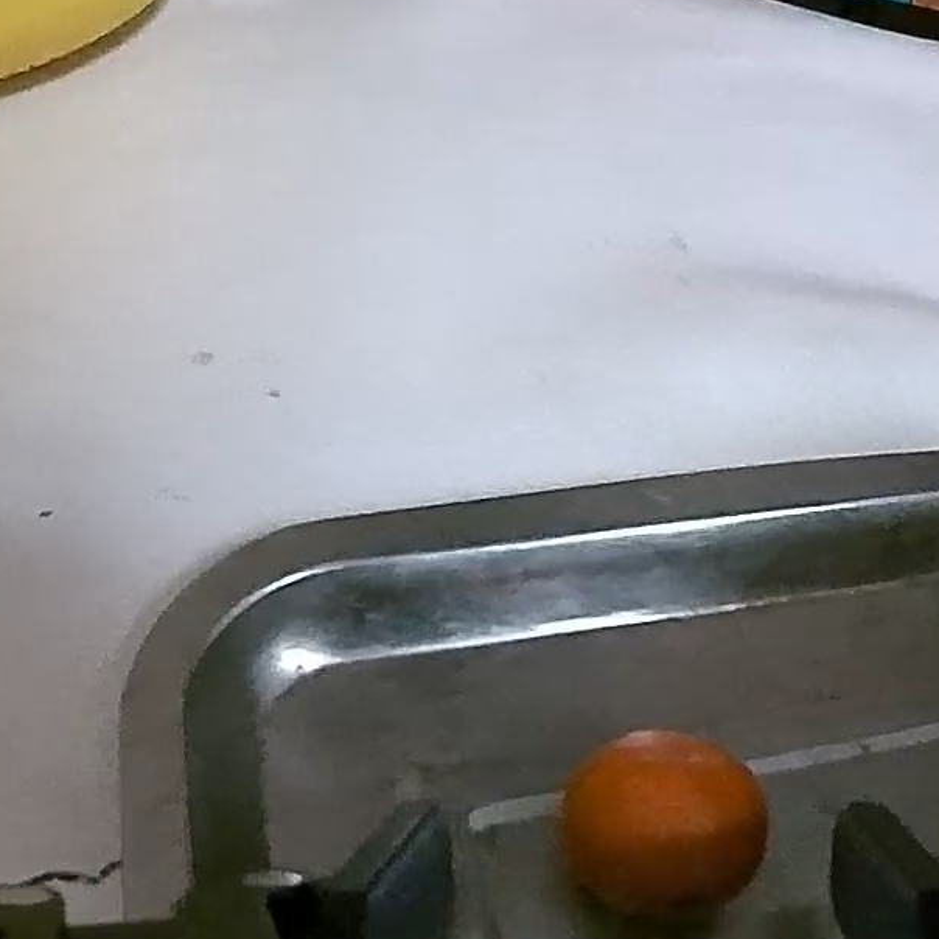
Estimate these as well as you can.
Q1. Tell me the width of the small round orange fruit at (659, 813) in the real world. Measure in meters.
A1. The small round orange fruit at (659, 813) has a width of 0.029 m.

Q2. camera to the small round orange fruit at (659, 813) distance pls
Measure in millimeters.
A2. In this image, the depth of the small round orange fruit at (659, 813) is roughly 157 mm.

